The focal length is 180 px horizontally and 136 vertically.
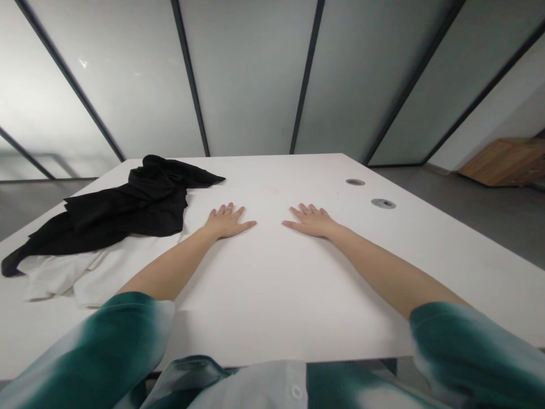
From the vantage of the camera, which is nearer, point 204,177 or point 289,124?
point 204,177

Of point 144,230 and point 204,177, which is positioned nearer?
point 144,230

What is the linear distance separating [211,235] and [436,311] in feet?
1.239

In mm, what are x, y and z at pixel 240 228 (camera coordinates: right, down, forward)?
(-82, 81, 443)

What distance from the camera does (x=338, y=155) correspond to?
105.1cm

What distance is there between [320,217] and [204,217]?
32.5 cm

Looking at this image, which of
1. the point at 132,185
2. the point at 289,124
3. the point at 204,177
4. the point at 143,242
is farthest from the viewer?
the point at 289,124

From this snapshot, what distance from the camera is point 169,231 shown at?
16.63 inches

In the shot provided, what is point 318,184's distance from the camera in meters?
0.728

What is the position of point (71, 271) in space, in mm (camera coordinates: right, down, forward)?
(-393, 175, 290)

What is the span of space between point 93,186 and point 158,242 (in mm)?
570

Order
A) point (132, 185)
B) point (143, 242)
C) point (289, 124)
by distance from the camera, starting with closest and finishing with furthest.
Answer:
point (143, 242) < point (132, 185) < point (289, 124)

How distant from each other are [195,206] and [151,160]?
26.7cm

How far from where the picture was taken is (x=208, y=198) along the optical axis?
58.6cm

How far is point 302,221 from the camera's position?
496mm

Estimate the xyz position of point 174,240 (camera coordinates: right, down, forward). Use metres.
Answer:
(-0.242, 0.120, 0.404)

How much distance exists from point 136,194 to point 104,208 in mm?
107

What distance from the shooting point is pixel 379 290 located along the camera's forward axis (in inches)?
13.62

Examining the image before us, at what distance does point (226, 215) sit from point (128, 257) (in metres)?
0.257

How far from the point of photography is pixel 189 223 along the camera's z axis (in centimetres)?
46.6

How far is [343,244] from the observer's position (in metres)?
0.402

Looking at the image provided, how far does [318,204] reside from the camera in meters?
0.603

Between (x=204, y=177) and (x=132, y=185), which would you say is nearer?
(x=132, y=185)
